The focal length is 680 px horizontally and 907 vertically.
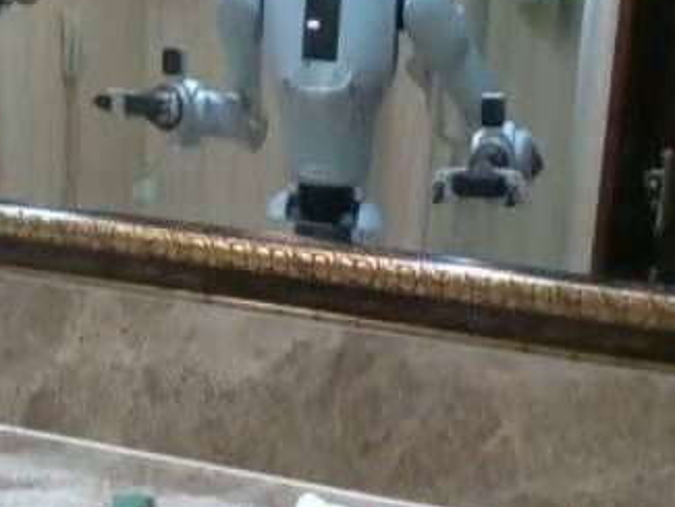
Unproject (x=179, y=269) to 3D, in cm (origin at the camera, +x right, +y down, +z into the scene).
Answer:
(-14.8, 1.2, 64.8)

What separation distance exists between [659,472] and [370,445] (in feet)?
0.855

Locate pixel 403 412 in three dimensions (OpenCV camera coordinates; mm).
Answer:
(62, 112, 623)

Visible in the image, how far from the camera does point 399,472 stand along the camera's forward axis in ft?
2.064

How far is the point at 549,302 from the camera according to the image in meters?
0.572

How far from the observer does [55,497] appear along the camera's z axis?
0.608m

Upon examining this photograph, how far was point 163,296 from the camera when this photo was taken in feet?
2.172

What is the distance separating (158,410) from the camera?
2.215 feet

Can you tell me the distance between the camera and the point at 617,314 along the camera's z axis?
1.840 feet

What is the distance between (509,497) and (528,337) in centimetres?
11.5

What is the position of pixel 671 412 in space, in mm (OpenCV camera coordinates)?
(293, 104, 572)

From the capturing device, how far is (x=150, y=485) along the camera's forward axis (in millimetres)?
636

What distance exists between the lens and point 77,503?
601 millimetres

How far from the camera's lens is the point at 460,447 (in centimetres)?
61.5

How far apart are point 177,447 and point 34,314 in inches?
6.95

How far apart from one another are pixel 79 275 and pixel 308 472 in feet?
0.879
